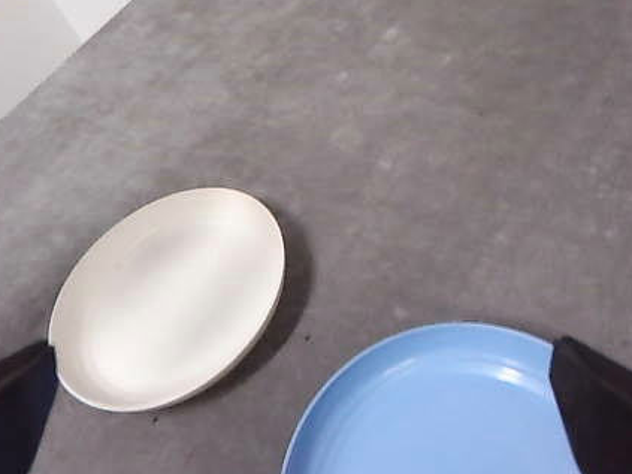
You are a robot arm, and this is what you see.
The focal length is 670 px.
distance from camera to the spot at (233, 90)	69.5 cm
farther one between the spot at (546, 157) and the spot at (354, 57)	the spot at (354, 57)
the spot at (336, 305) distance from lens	49.0 cm
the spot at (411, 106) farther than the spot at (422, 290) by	11.8 cm
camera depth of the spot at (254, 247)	53.4 cm
